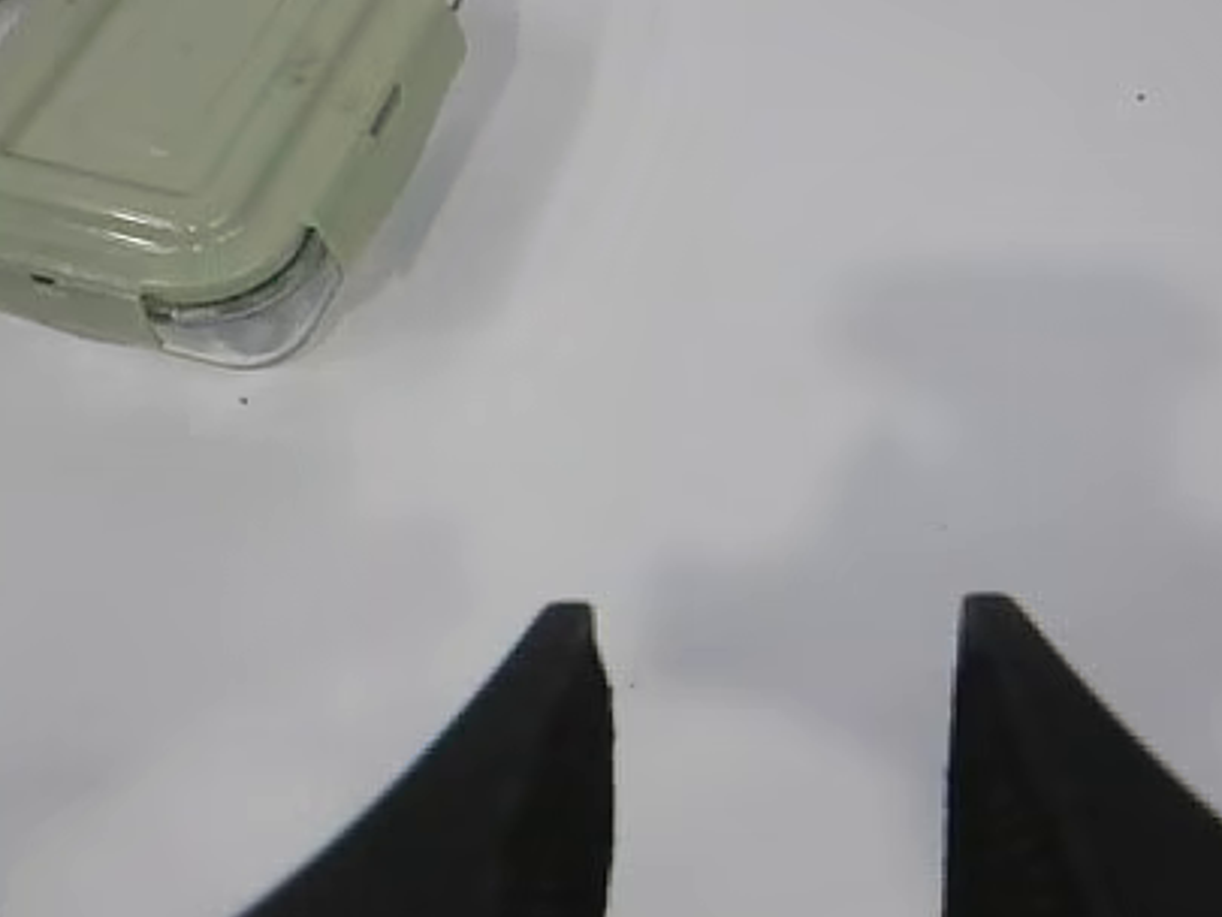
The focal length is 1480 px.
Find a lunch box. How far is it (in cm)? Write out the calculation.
Position in the image: (182, 110)
Edges: (27, 1), (380, 222)
Size in the image = √((380 − 27)² + (222 − 1)²) = 416 px
Real size ≈ 10.7 cm
Depth = focal length × real size ÷ size in the image = 1480 × 10.7 ÷ 416 = 38.1 cm
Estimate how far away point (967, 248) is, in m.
0.432
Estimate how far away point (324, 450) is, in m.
0.387
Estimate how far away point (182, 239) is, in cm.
34.8
